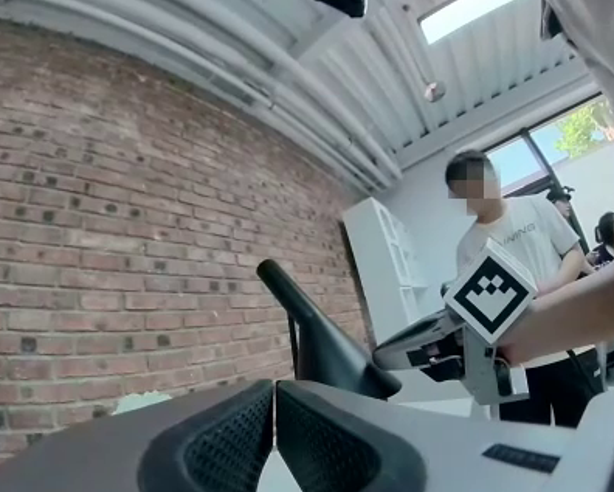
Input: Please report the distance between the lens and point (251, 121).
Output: About 1456 mm
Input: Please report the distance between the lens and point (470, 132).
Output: About 2356 mm
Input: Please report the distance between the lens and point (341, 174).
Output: About 2409 mm
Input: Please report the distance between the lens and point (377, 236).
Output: About 1611 mm
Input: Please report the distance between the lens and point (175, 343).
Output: About 596 mm
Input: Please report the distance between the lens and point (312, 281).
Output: About 1276 mm
